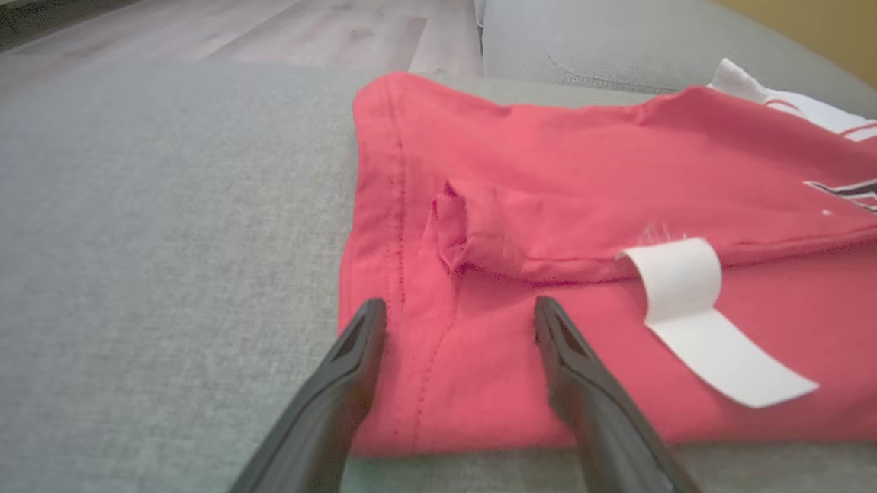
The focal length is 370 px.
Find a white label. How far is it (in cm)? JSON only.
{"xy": [680, 269], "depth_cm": 11.2}
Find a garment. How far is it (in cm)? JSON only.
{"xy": [510, 193], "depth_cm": 14.2}
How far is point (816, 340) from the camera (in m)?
0.11
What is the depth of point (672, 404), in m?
0.10
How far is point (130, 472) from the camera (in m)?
0.08
